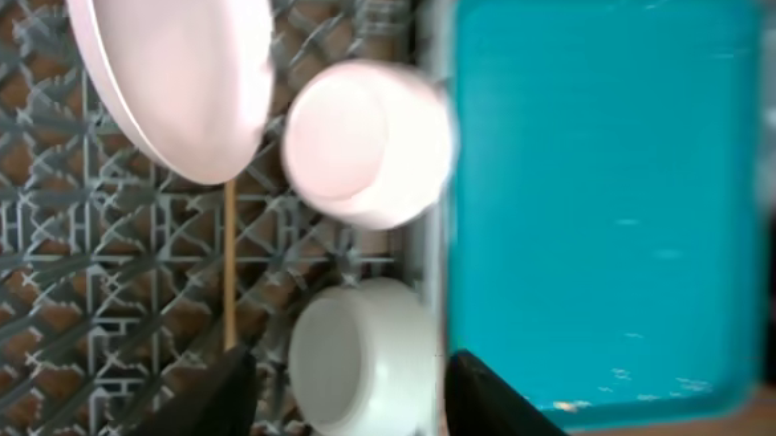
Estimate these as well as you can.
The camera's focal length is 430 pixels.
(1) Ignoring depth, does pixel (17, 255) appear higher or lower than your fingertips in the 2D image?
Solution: higher
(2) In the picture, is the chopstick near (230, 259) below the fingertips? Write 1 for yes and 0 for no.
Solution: 0
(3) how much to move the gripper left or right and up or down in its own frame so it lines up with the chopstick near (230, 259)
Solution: left: 100 millimetres, down: 114 millimetres
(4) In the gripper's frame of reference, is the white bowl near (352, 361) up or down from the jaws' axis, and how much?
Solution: down: 128 millimetres
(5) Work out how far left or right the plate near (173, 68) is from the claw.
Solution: left: 104 millimetres
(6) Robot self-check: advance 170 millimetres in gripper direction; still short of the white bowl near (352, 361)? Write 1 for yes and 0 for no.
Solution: 0
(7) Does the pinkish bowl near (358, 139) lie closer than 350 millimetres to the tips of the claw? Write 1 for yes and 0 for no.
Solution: 1
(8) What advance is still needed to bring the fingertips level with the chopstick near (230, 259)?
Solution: 227 millimetres
